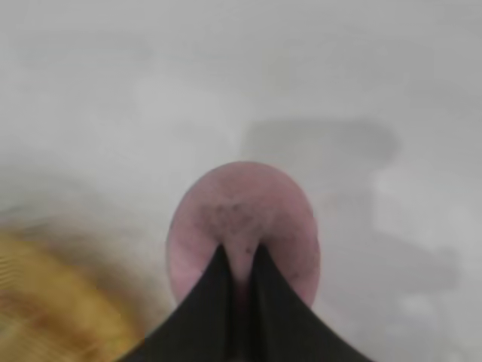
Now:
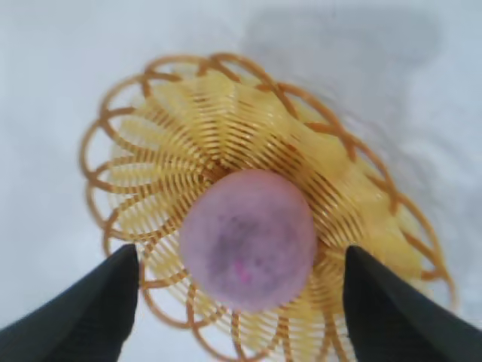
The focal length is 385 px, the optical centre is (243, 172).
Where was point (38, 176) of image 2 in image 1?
out of view
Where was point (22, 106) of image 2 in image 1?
out of view
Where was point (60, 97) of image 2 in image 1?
out of view
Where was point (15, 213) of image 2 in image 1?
out of view
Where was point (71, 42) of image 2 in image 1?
out of view
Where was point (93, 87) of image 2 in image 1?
out of view
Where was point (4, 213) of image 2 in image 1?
out of view
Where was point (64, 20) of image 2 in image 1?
out of view
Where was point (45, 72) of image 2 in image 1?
out of view
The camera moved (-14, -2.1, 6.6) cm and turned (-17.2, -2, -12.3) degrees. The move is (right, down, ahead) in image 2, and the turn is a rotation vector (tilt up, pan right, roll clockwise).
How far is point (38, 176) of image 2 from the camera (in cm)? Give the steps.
Match in image 1: out of view, so can't triangulate
Depth ≈ 23.8 cm
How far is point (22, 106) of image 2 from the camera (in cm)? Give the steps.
Match in image 1: out of view, so can't triangulate
Depth ≈ 22.8 cm
